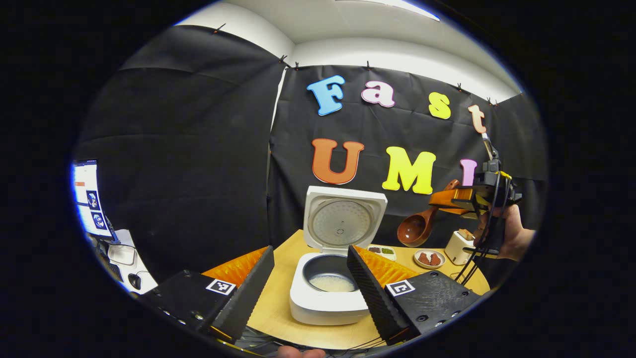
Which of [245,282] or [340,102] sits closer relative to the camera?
[245,282]

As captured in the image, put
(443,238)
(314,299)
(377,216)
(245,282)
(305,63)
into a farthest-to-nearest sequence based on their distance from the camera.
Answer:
(305,63)
(443,238)
(377,216)
(314,299)
(245,282)

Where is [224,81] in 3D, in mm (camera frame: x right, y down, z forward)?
(-478, -582, 566)

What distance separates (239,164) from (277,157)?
0.838 feet

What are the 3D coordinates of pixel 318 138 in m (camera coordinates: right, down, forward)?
(0.010, -0.294, 0.950)

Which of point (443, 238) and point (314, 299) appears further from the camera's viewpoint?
point (443, 238)

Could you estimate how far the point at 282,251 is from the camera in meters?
0.629

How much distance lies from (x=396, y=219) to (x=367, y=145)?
0.541 m

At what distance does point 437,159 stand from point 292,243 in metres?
1.002

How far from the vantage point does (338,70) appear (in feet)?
2.817

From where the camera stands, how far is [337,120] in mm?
920

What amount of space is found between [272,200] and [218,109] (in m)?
0.725

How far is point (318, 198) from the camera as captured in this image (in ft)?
1.346

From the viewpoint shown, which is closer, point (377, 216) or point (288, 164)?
point (377, 216)

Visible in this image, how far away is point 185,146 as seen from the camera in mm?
514

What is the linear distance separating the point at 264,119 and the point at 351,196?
80.8cm

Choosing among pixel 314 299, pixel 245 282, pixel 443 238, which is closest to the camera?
pixel 245 282

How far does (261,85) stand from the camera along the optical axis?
0.782m

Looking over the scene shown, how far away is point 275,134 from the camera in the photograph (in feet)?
3.233

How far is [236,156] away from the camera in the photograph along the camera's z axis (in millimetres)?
781

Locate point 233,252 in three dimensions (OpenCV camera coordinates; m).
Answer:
(-0.532, 0.525, 0.821)

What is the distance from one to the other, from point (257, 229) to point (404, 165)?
1.057m

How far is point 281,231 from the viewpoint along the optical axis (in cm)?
103.9
